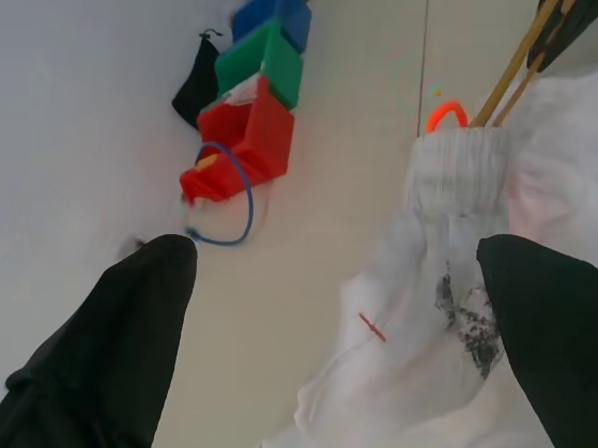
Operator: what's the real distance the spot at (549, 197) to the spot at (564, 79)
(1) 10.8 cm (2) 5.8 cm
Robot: 1
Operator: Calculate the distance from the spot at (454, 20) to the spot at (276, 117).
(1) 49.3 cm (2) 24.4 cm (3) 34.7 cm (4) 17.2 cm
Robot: 2
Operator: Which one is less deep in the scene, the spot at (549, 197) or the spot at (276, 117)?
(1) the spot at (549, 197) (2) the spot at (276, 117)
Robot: 1
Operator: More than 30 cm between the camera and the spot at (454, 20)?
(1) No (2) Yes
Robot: 2
